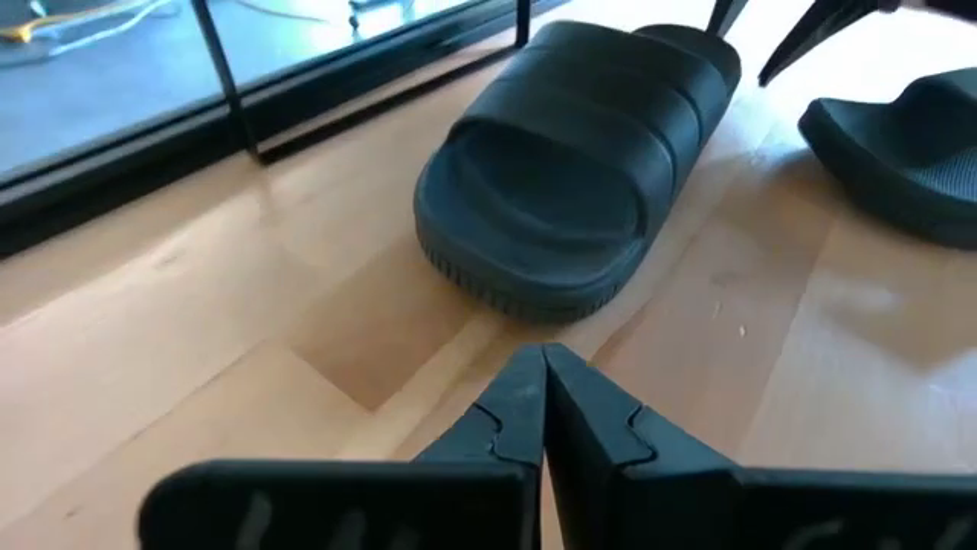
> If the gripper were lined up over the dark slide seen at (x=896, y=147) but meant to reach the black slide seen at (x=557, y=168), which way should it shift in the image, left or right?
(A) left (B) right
(A)
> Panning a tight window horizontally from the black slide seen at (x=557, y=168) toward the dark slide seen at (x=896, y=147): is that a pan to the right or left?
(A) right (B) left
(A)
